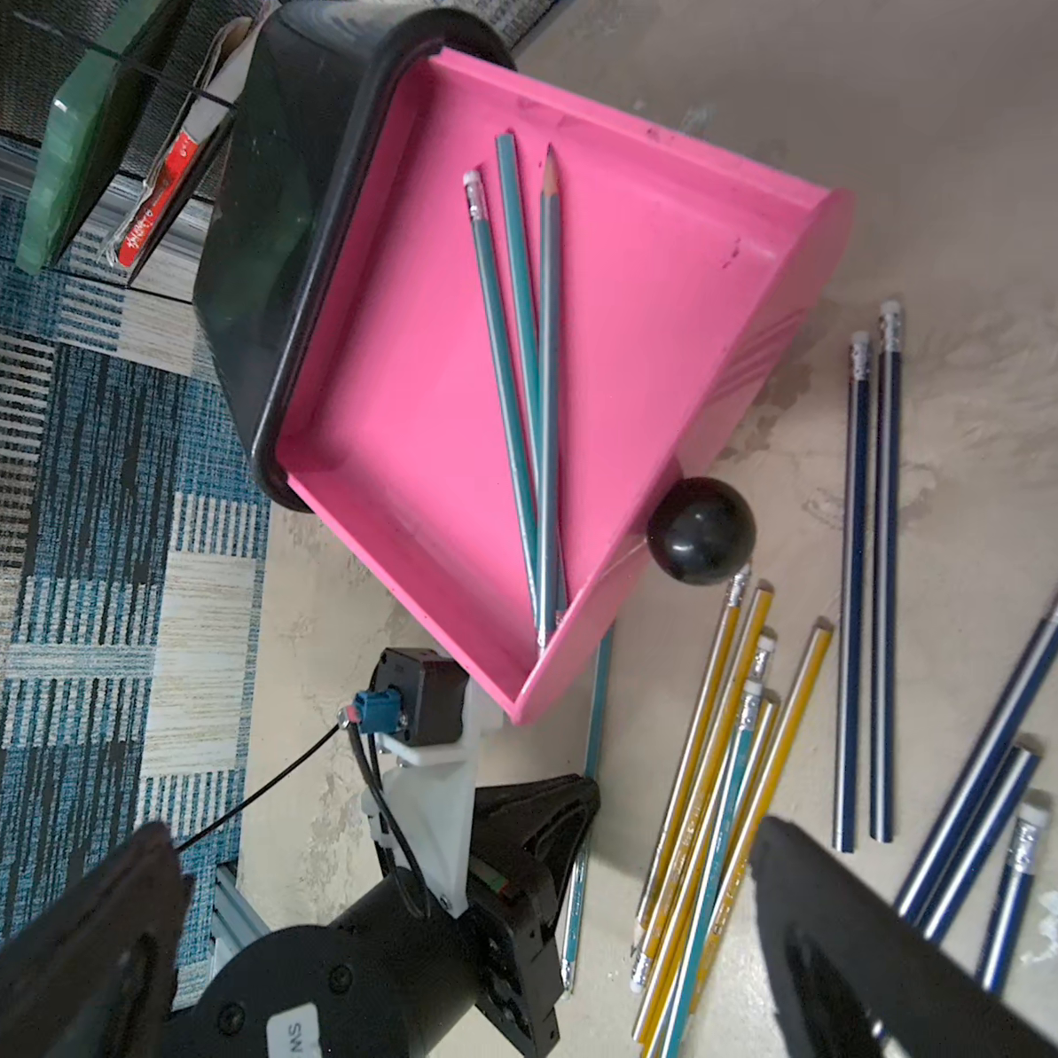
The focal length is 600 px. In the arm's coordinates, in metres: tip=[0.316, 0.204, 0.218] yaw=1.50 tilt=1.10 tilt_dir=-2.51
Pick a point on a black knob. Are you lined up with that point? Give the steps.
Black knob: at (701, 531)
Where the gripper would land if lowered straight down: (909, 779)
Error right in the image ≈ -0.007 m
Error up in the image ≈ 0.069 m
Image right, in the arm's axes = (cos(yaw), sin(yaw)) = (cos(1.50), sin(1.50)) = (0.071, 0.997)
Image up, in the arm's axes = (-sin(yaw), cos(yaw)) = (-0.997, 0.071)
Move = error right · image right + error up · image up = -0.007 · (0.071, 0.997) + 0.069 · (-0.997, 0.071) = (-0.069, -0.002) m
New position = tip + move = (0.316, 0.204) + (-0.069, -0.002) = (0.247, 0.202) m
Distance to move = √((-0.069)² + (-0.002)²) = 0.069 m
Lined up (within 0.02 m)? 0.069 ≥ 0.02, so no
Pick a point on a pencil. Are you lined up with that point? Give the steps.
Pencil: at (471, 180)
Where the gripper would land if lowered straight down: (909, 779)
Error right in the image ≈ -0.070 m
Error up in the image ≈ 0.213 m
Image right, in the arm's axes = (cos(yaw), sin(yaw)) = (cos(1.50), sin(1.50)) = (0.071, 0.997)
Image up, in the arm's axes = (-sin(yaw), cos(yaw)) = (-0.997, 0.071)
Move = error right · image right + error up · image up = -0.070 · (0.071, 0.997) + 0.213 · (-0.997, 0.071) = (-0.217, -0.055) m
New position = tip + move = (0.316, 0.204) + (-0.217, -0.055) = (0.099, 0.149) m
Distance to move = √((-0.217)² + (-0.055)²) = 0.224 m
Lined up (within 0.02 m)? 0.224 ≥ 0.02, so no
